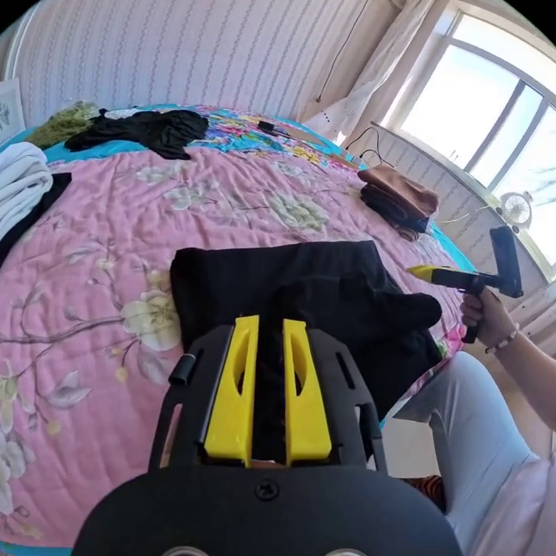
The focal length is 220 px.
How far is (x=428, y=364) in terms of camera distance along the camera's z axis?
39.9 cm

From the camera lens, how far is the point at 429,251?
810mm

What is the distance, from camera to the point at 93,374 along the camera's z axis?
0.605 ft

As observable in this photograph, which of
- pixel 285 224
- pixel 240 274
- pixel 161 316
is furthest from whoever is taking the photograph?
pixel 285 224

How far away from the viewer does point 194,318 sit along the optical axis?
0.855 ft

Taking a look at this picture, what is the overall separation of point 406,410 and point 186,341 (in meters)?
0.66

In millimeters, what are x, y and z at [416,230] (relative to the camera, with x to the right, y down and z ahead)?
(544, -206, 778)

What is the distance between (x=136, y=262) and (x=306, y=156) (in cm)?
106.5

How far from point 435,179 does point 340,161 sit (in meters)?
1.02

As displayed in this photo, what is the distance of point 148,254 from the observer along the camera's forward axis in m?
0.33

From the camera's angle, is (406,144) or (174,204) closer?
(174,204)

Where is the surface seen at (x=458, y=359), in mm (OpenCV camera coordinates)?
(508, 201, 462)

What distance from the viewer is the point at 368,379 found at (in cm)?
30.6

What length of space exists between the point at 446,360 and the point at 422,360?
16.5 centimetres

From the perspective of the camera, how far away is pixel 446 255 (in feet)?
2.95

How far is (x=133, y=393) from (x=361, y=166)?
5.271ft

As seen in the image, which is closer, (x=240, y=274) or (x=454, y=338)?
(x=240, y=274)

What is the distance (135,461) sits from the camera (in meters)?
0.14

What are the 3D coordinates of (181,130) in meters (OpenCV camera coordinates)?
(-0.397, -0.647, 0.789)

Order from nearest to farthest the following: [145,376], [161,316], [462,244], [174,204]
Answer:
[145,376] < [161,316] < [174,204] < [462,244]

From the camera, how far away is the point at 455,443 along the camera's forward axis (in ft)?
0.96

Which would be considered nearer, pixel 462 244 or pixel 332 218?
pixel 332 218

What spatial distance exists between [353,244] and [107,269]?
47.8cm
